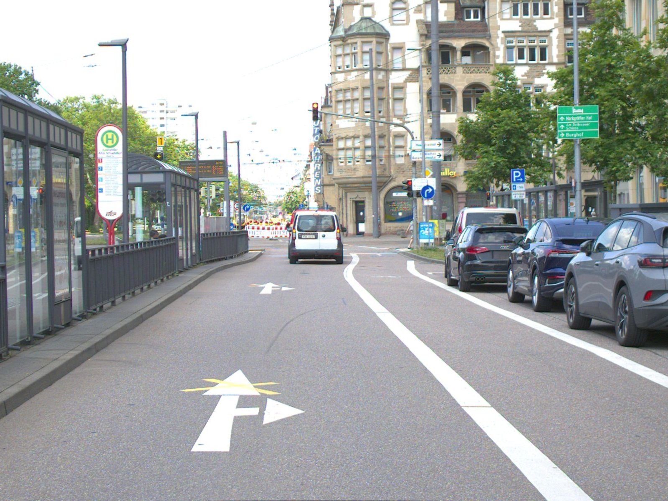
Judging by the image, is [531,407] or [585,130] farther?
[585,130]

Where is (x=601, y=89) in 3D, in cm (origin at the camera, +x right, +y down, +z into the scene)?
(754, -450, 4042)

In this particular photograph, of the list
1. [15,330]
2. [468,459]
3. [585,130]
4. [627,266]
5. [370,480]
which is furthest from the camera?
[585,130]

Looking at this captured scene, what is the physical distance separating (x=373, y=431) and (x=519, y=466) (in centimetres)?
171

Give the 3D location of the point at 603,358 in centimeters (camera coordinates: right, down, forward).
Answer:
(294, 116, 1565)

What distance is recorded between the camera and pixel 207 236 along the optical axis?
41.4m

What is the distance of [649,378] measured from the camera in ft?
45.3

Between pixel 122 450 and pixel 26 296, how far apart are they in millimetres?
5707

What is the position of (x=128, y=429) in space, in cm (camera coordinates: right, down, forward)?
(-148, 129, 1032)

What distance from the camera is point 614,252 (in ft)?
61.1

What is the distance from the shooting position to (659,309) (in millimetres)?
16413

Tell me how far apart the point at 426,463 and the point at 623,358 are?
7199mm

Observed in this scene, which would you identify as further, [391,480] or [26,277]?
[26,277]

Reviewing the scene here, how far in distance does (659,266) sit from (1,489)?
33.7 feet

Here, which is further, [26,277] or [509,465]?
[26,277]

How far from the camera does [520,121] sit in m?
56.9

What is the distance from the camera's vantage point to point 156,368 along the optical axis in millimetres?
14425

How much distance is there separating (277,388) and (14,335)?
284 cm

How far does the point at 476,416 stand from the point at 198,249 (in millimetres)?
26989

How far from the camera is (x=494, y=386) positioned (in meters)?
13.1

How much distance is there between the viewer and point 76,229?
17836mm

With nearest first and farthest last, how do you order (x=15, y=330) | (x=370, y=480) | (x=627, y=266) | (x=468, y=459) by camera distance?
(x=370, y=480) → (x=468, y=459) → (x=15, y=330) → (x=627, y=266)

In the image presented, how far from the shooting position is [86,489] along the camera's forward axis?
818 cm
